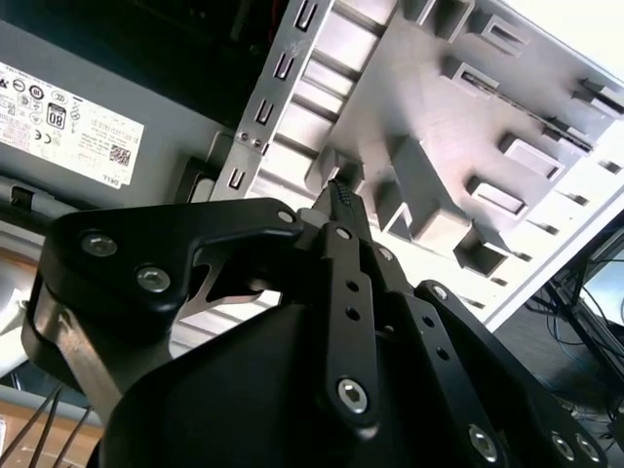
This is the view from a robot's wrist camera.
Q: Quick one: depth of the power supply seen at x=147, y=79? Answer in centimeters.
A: 19.4 cm, roughly.
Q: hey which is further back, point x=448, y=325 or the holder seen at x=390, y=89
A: The holder seen at x=390, y=89 is the more distant one.
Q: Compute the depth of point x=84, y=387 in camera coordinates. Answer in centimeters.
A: The depth is 7.5 cm.
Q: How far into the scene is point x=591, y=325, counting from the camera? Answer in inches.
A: Depth: 46.0 in.
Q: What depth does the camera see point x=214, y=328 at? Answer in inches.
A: Somewhere near 19.3 in.
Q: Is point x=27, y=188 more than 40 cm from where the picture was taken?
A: Nope.
